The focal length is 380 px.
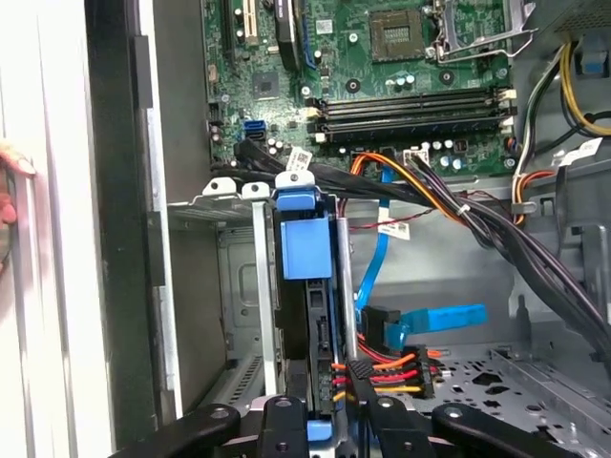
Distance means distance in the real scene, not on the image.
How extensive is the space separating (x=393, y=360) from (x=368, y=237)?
0.150 m

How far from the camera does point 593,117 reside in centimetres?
30.2

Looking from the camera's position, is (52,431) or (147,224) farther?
(52,431)

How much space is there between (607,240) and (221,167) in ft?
0.814

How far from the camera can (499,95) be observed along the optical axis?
11.21 inches

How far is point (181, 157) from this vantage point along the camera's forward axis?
236 mm

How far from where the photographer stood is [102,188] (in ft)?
0.511

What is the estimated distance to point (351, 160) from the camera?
297 mm

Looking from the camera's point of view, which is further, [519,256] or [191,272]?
[191,272]

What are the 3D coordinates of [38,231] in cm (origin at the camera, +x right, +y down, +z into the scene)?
(-24.2, -0.2, 34.3)

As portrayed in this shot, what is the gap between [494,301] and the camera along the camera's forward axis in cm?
31.5

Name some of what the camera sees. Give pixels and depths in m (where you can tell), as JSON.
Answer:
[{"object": "multicoloured power wire", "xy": [387, 368]}, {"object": "disk", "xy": [305, 250], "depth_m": 0.167}, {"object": "blue data wire", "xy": [438, 320]}]

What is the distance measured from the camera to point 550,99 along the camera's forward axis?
0.301m

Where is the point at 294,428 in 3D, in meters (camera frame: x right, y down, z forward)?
(-0.002, 0.050, 0.096)

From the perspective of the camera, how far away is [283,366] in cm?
17.4

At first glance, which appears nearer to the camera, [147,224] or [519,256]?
[147,224]

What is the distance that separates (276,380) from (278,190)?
8.6 cm

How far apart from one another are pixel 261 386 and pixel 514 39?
0.310 metres
